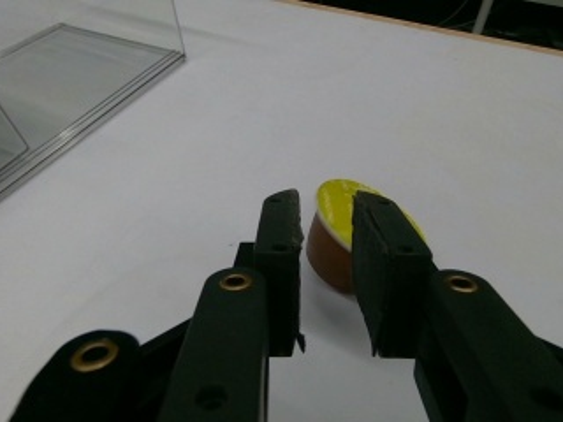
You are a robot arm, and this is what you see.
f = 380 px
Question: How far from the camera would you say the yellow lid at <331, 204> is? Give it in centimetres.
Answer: Looks like 17.2 centimetres.

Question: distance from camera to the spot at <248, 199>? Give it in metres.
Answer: 0.218 metres or so.

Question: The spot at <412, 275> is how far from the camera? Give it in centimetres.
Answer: It's 7.6 centimetres away.

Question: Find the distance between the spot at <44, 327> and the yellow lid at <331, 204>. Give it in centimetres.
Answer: I'd say 13.9 centimetres.

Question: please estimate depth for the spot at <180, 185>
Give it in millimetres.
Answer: That's 227 millimetres.

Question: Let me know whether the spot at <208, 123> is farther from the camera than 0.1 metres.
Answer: yes

